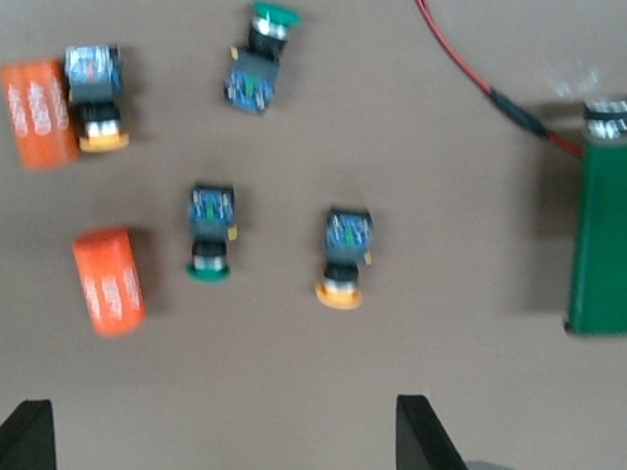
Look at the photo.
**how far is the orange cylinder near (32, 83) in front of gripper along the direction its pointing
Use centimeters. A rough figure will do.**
28 centimeters

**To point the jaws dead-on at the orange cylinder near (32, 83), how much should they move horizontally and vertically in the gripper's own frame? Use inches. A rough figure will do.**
left by 6 inches / up by 5 inches

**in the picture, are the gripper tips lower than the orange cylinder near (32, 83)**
yes

